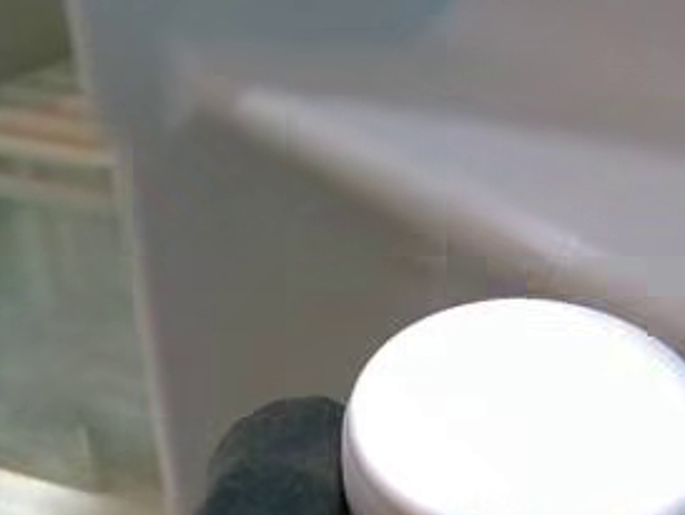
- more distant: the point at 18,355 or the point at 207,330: point at 18,355
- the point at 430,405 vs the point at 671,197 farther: point at 671,197
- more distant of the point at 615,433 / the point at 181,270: point at 181,270
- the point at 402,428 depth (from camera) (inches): 2.8
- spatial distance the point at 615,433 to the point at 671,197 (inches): 4.1
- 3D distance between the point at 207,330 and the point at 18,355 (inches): 16.7
